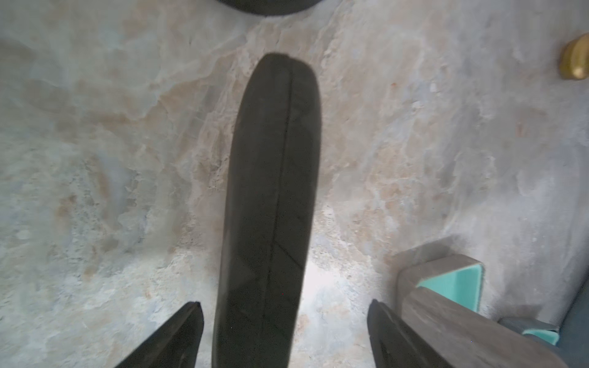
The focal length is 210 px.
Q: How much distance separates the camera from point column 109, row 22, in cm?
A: Approximately 8.6 centimeters.
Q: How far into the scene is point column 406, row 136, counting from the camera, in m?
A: That's 0.129 meters.
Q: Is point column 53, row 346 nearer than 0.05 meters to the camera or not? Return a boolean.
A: False
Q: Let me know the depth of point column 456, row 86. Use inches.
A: 5.1 inches, roughly.
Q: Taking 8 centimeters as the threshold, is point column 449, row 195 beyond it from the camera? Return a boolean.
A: True
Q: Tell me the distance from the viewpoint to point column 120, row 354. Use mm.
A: About 116 millimeters from the camera.
